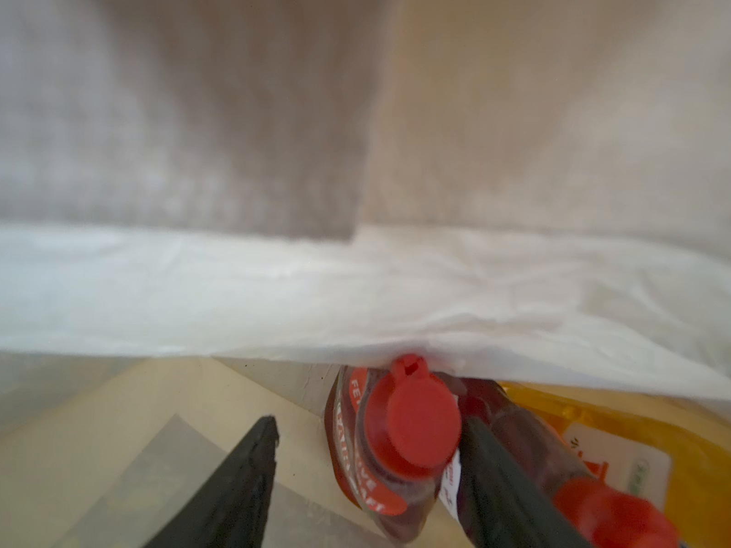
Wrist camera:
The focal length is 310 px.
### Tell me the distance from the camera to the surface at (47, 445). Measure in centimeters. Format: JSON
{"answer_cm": 15.5}

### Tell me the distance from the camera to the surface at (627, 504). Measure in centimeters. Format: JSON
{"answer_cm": 9.5}

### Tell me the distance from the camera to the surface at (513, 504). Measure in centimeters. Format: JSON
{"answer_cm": 6.7}

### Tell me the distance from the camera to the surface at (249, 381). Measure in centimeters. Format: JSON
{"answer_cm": 25.4}

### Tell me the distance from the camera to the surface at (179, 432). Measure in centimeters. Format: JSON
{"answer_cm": 19.7}

